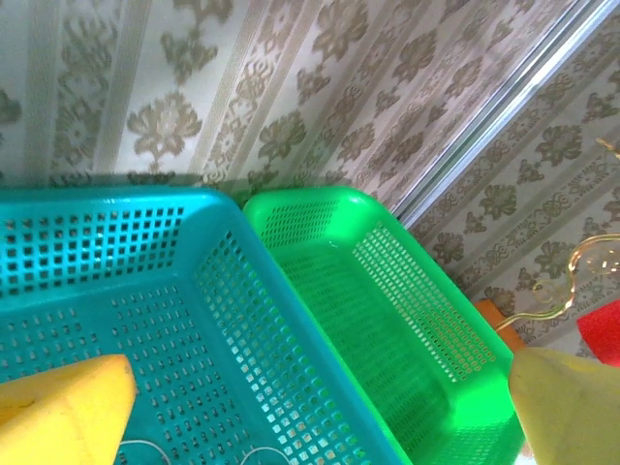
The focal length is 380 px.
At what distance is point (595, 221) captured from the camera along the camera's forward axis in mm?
600

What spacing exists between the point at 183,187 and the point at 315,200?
0.19m

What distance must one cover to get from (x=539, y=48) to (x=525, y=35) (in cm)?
6.1

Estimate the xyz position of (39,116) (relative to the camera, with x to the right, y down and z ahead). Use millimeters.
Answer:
(-202, -86, 275)

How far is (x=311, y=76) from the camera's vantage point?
0.39 m

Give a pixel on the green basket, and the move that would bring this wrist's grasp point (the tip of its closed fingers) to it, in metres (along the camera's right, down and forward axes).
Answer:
(407, 320), offset (0.136, 0.093, 0.459)

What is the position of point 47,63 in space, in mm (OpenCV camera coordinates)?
(-180, -115, 253)

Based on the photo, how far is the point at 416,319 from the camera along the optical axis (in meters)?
0.55

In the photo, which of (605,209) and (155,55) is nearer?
(155,55)

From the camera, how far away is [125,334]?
1.160 feet

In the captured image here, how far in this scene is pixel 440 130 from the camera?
649 millimetres

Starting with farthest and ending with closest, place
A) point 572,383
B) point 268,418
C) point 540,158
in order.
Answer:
point 540,158
point 268,418
point 572,383

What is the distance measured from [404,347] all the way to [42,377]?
503mm

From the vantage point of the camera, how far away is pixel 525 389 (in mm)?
88

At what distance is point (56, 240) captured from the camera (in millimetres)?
313

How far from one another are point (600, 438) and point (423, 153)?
0.66 metres

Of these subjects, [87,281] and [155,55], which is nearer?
[155,55]

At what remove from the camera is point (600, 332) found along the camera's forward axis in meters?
0.42
